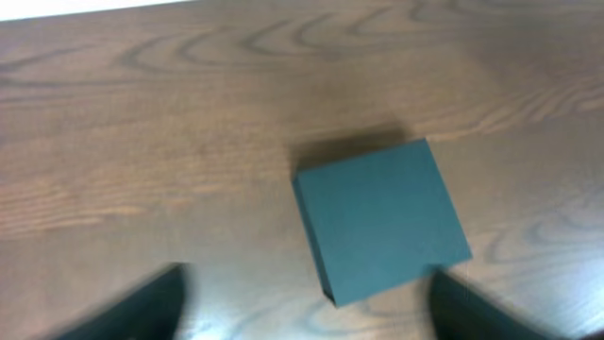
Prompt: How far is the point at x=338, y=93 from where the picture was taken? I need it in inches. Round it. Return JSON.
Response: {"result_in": 21}

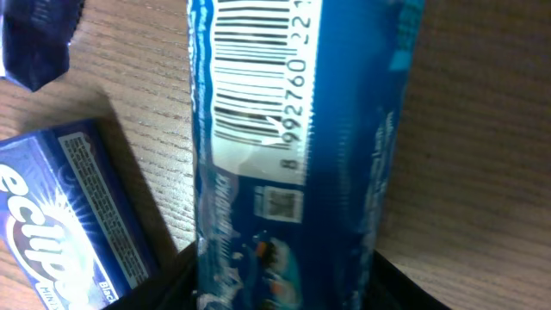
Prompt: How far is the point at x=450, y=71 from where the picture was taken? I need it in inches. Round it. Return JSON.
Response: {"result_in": 3}

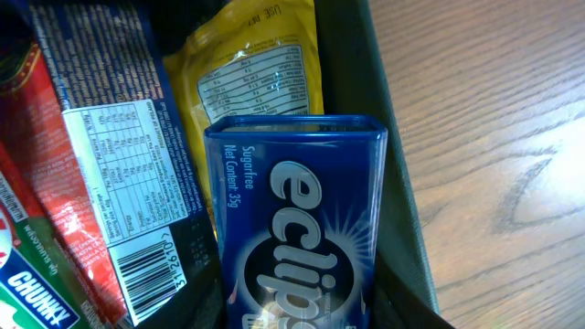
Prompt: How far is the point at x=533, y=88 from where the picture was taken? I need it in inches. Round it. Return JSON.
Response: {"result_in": 7}

